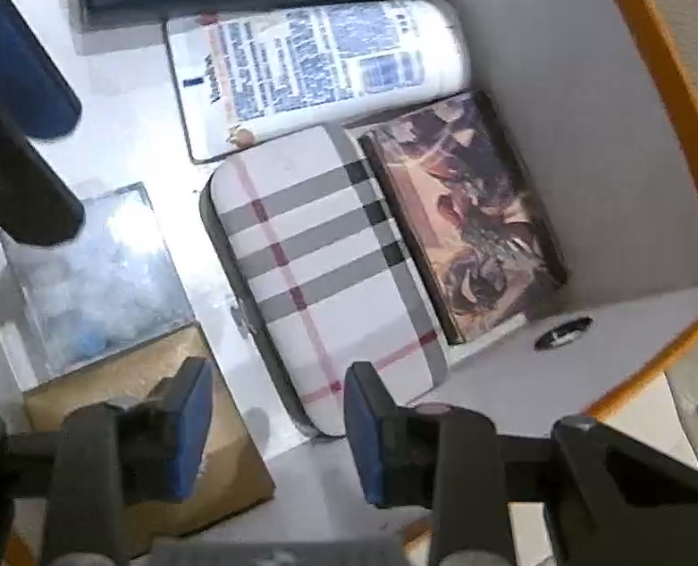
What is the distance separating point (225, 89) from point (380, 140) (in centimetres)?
6.0

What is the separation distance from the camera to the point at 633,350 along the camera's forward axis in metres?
0.186

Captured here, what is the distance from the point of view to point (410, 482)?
0.321 feet

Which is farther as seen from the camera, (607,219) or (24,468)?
(607,219)

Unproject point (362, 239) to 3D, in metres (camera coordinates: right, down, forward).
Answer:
(0.005, -0.015, 0.238)

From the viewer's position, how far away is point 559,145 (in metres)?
0.240

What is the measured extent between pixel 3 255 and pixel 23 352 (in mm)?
34

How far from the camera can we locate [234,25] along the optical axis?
23.9 centimetres

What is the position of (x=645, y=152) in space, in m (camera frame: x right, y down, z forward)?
(0.098, -0.041, 0.205)

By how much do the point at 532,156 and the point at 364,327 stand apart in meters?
0.096

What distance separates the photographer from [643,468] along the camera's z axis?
0.260 ft

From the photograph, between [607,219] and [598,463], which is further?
[607,219]

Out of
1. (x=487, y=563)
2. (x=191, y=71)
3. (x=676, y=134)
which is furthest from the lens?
(x=191, y=71)

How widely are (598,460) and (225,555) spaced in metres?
0.048

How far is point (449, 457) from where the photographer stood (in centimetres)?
8.5

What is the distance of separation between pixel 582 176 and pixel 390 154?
7.2 cm

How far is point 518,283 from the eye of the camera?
0.852 feet

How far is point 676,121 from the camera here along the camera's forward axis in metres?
0.192

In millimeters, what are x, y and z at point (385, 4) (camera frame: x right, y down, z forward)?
(16, -109, 252)

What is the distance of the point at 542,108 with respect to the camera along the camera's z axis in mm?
240

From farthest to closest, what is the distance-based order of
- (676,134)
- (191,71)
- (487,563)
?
(191,71) → (676,134) → (487,563)

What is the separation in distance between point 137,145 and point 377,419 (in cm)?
16.7

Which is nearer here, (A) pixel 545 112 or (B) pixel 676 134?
(B) pixel 676 134
